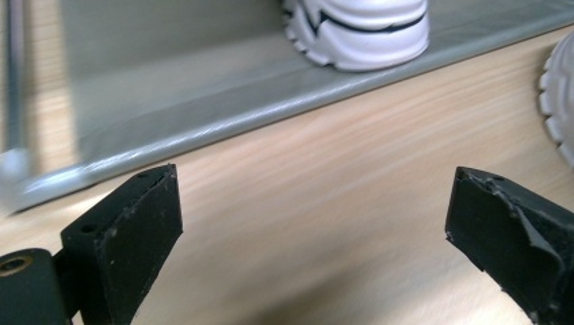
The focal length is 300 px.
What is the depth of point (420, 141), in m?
0.164
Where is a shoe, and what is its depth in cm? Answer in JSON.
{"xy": [359, 35], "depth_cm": 15.8}
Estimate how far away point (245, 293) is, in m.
0.124
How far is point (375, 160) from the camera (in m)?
0.157
